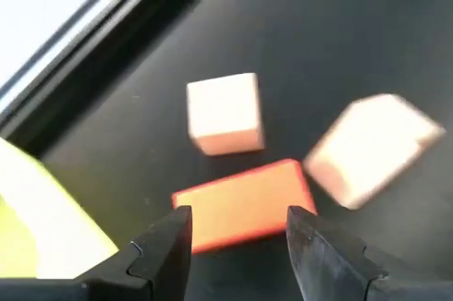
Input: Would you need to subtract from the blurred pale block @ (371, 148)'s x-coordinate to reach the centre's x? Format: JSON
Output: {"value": "yes"}
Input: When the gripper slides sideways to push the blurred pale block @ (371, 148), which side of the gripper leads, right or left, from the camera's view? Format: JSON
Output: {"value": "right"}
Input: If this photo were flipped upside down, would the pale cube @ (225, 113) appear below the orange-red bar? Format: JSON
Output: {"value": "yes"}
